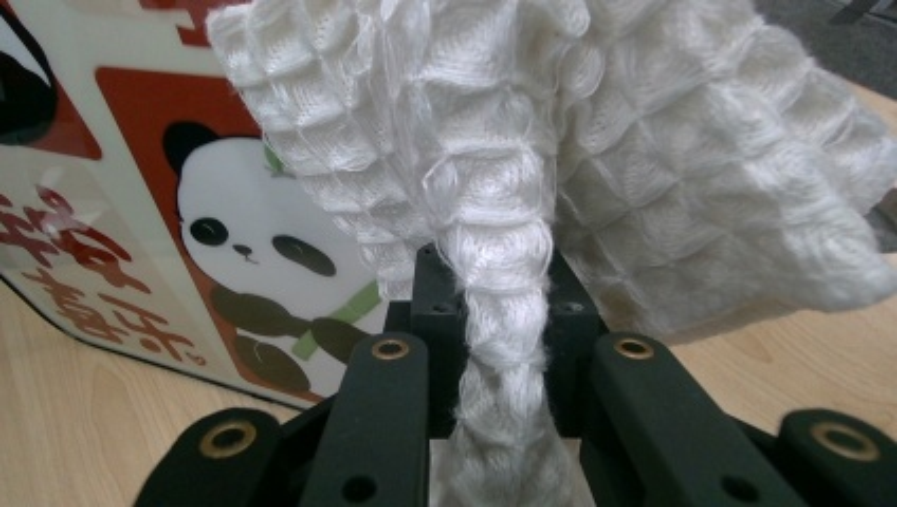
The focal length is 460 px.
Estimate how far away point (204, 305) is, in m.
0.191
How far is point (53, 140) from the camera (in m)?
0.146
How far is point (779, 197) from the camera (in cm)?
6.9
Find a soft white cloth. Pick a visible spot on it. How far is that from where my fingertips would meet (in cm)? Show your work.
Where the fingertips would meet: at (483, 280), depth ≈ 11.2 cm
Soft white cloth: at (631, 129), depth ≈ 7.5 cm
Forward = object depth - fingertip depth = 7.5 - 11.2 = -3.7 cm
Right of the fingertips ≈ 2.2 cm
Down from the fingertips ≈ -2.7 cm
Total distance = √(forward² + right² + down²) = √((-3.7)² + 2.2² + (-2.7)²) = 5.1 cm
